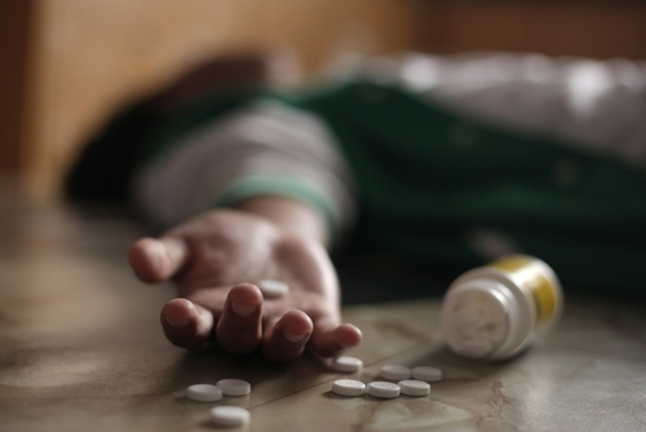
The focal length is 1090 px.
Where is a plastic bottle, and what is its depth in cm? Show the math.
Pixel: (500, 307)
Endpoints: (442, 335), (557, 280)
Size in the image = √((557 - 442)² + (335 - 280)²) = 127 px
Physical size ≈ 6.3 cm
Distance = focal length · physical size / size in the image = 1090 · 6.3 / 127 = 54.1 cm
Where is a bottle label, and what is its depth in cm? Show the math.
Pixel: (532, 285)
Endpoints: (509, 256), (556, 313)
Size in the image = √((556 - 509)² + (313 - 256)²) = 74 px
Physical size ≈ 3.8 cm
Distance = focal length · physical size / size in the image = 1090 · 3.8 / 74 = 56.0 cm
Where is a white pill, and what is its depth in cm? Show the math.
Pixel: (229, 415)
Endpoints: (211, 414), (250, 415)
Size in the image = √((250 - 211)² + (415 - 414)²) = 39 px
Physical size ≈ 1.6 cm
Distance = focal length · physical size / size in the image = 1090 · 1.6 / 39 = 44.7 cm
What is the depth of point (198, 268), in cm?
56.3
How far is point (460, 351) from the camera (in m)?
0.548
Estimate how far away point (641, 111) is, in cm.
80.5
